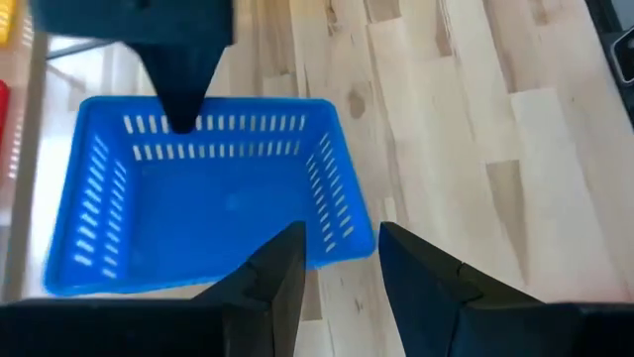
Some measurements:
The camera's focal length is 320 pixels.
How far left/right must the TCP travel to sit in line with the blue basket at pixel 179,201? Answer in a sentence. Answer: Measured left/right from the fingertips, the blue basket at pixel 179,201 sits 4.3 in to the left.
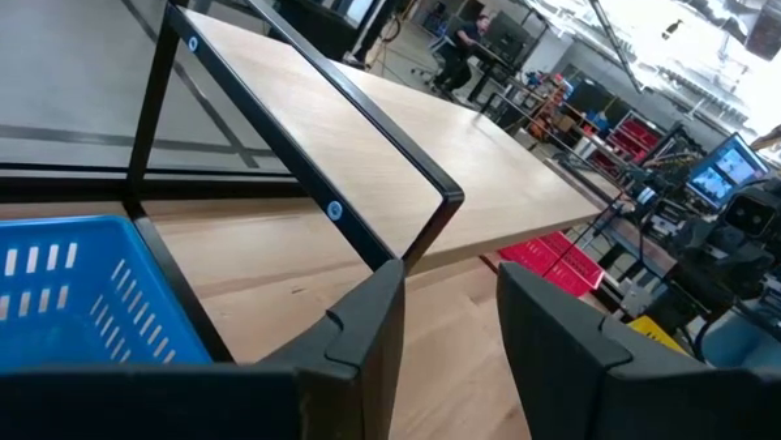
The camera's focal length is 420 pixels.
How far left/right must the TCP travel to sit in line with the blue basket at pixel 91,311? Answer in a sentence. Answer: Measured left/right from the fingertips, the blue basket at pixel 91,311 sits 7.0 in to the left.
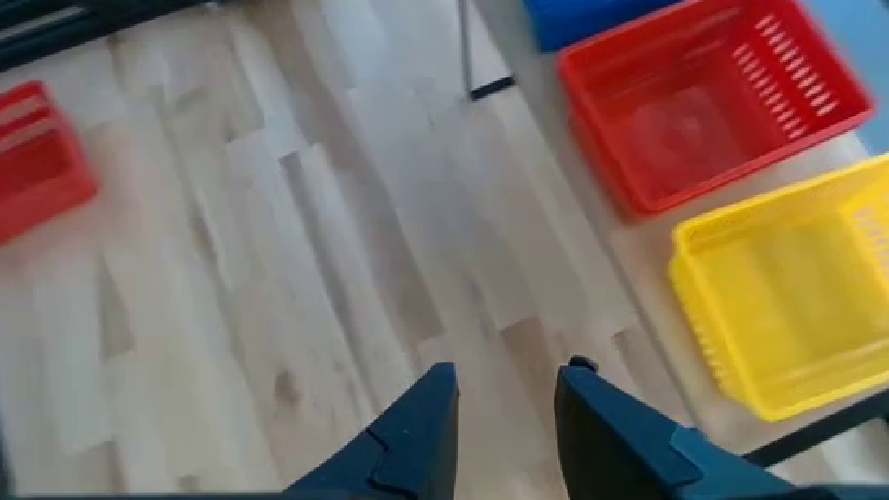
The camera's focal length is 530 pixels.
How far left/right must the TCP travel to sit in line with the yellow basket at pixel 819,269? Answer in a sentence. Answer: Measured left/right from the fingertips, the yellow basket at pixel 819,269 sits 8.7 in to the right.
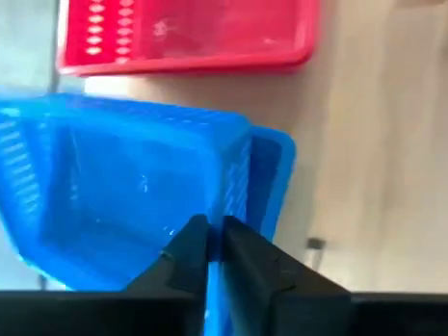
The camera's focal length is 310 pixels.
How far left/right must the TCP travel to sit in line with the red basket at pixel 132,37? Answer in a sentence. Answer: Measured left/right from the fingertips, the red basket at pixel 132,37 sits 2.2 in to the left.
